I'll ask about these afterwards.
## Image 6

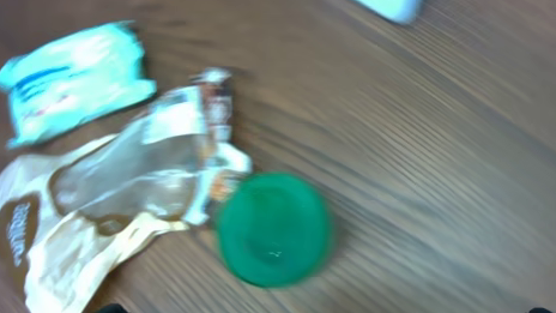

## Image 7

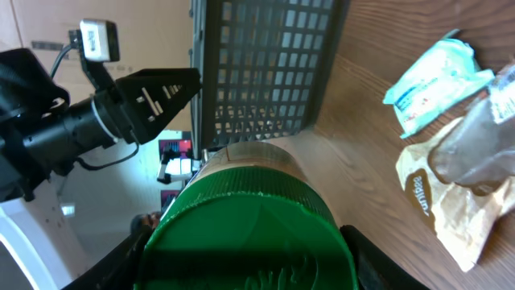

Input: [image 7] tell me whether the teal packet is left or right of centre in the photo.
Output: right
